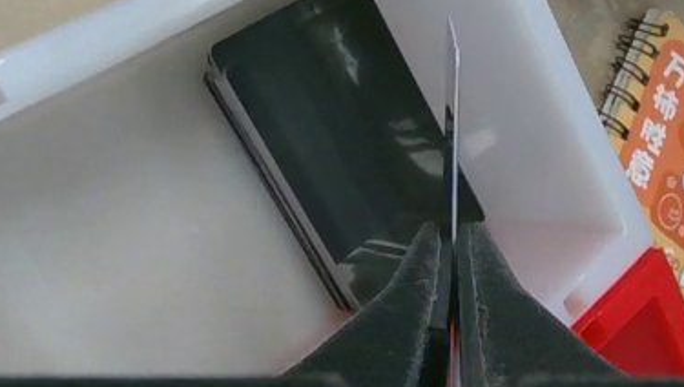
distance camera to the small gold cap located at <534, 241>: No small gold cap visible
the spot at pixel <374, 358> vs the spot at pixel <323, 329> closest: The spot at pixel <374, 358>
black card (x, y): <332, 134>
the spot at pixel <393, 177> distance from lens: 0.24 metres
